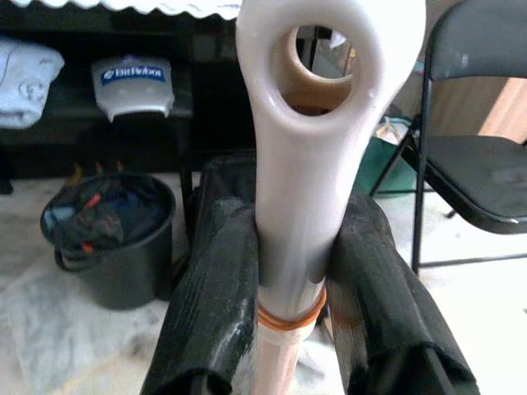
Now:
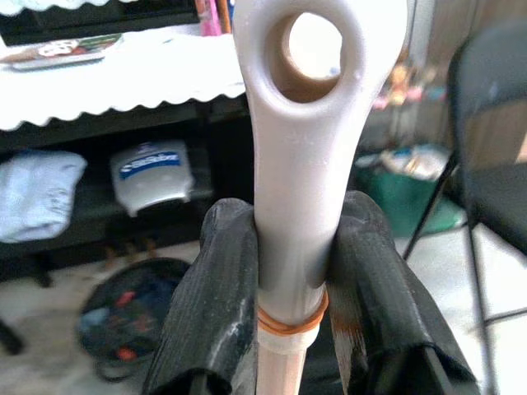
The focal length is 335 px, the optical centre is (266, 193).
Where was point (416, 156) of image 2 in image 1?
[387, 123]
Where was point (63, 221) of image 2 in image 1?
[37, 113]
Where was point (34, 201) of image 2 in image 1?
[7, 87]
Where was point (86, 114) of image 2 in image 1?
[73, 5]
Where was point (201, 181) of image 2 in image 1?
[182, 101]
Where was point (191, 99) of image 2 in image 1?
[184, 12]
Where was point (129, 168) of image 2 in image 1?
[111, 75]
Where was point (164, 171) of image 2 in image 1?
[147, 83]
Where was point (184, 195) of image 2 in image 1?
[165, 110]
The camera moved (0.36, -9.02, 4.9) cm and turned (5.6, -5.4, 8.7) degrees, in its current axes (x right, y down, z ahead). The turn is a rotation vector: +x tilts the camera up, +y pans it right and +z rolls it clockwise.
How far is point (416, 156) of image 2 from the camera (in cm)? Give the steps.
Match in image 1: (387, 123)
Lens distortion: small
Without the rotation = (387, 123) rotated by (-5.6, 5.4, -8.7) degrees = (411, 134)
Disparity in y = 134 - 156 = -22 px
Pixels from centre = 134 - 193 = -59 px
Depth = (focal length · move down - pixels from centre · move ahead) / disparity = (335 · (-9.02) - (-59) · 4.9) / (-22) = (-3021.7 - (-289.1)) / (-22) = -2732.6 / (-22) = 124.2 cm
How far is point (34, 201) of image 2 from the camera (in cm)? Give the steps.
Match in image 1: (7, 87)
Lens distortion: small
Without the rotation = (7, 87) rotated by (-5.6, 5.4, -8.7) degrees = (49, 162)
Disparity in y = 162 - 201 = -39 px
Pixels from centre = 162 - 193 = -31 px
Depth = (focal length · move down - pixels from centre · move ahead) / disparity = (335 · (-9.02) - (-31) · 4.9) / (-39) = (-3021.7 - (-151.9)) / (-39) = -2869.8 / (-39) = 73.6 cm
